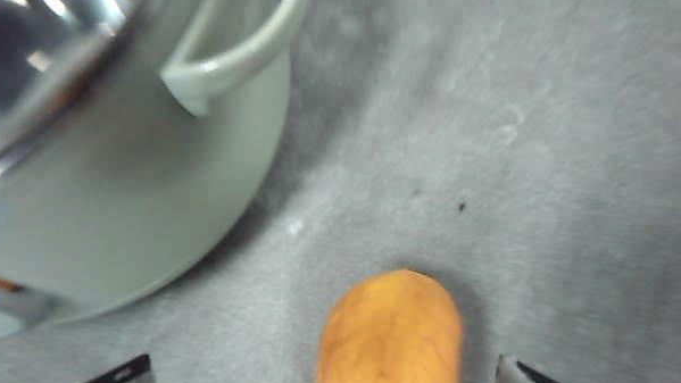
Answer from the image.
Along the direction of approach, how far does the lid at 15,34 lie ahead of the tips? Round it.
19 cm
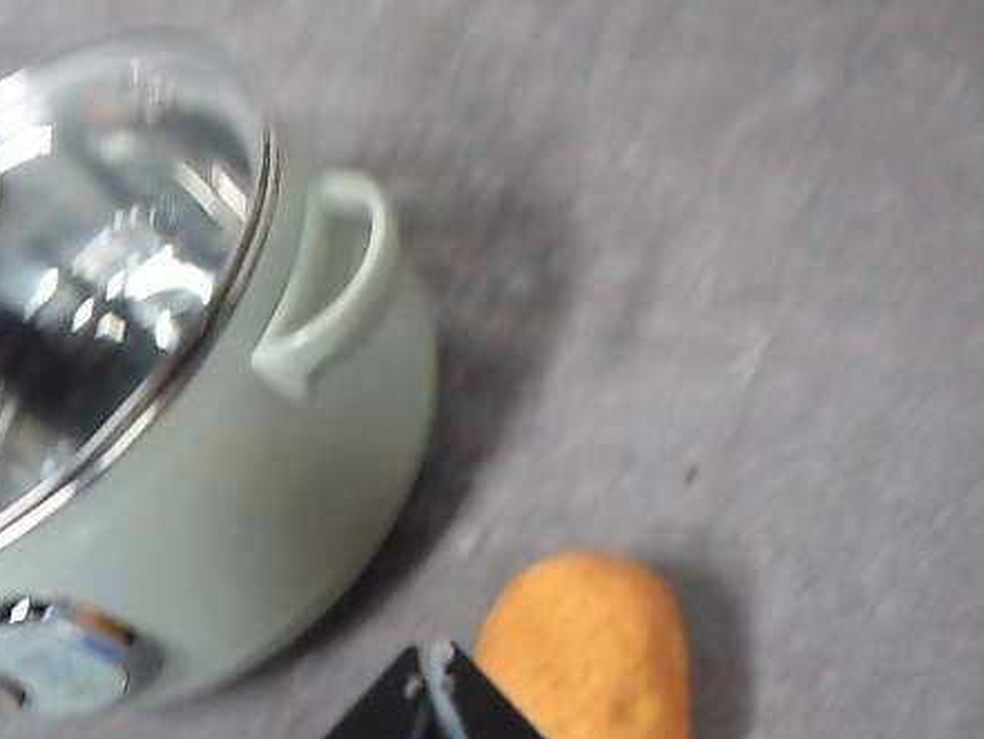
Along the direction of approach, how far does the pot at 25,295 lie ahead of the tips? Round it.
31 cm
